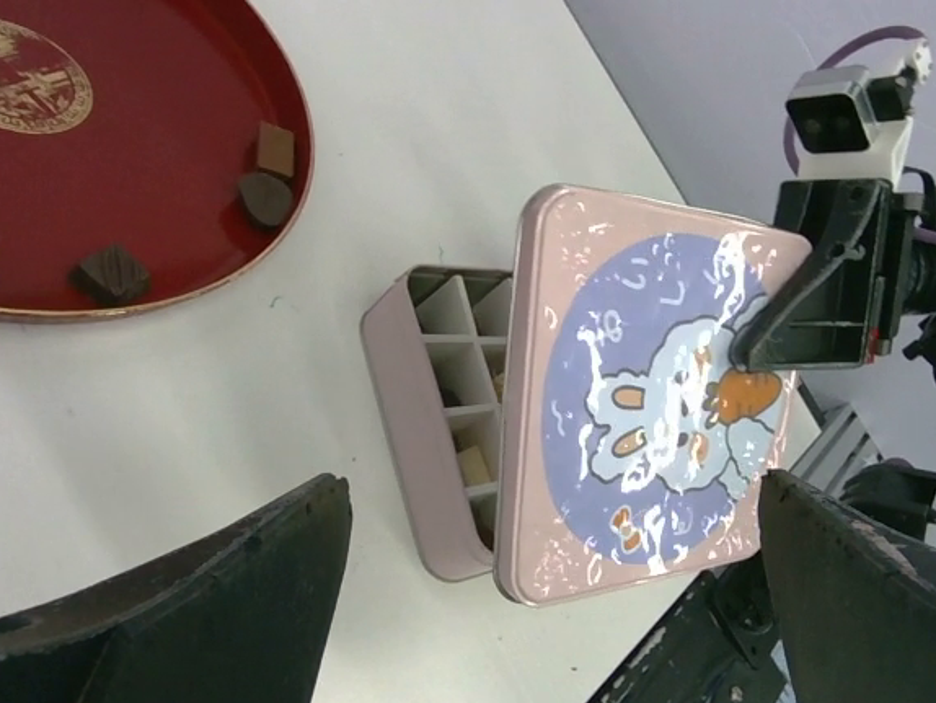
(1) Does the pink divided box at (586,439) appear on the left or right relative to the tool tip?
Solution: right
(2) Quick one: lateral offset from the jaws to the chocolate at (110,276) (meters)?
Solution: left by 0.215 meters
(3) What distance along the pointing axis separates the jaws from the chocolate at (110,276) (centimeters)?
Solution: 18.0 centimeters
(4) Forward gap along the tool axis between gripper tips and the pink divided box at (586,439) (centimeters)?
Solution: 10.2 centimeters
